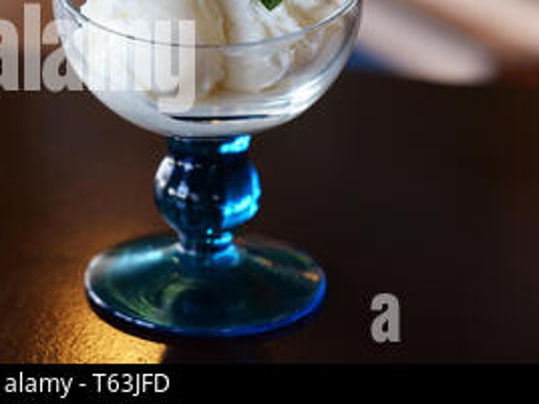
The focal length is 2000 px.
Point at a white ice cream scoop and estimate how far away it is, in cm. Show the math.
Pixel: (151, 33)
Edge pixels: (85, 3), (222, 65)
Span in the image = √((222 - 85)² + (65 - 3)²) = 150 px
True span ≈ 4.6 cm
Depth = focal length · true span / span in the image = 2000 · 4.6 / 150 = 61.3 cm
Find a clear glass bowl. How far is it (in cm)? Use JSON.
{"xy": [204, 151], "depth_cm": 66.7}
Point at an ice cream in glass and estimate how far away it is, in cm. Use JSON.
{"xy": [208, 75], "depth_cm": 61.2}
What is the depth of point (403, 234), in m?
0.71
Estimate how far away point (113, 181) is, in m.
0.76
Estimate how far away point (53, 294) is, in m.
0.68
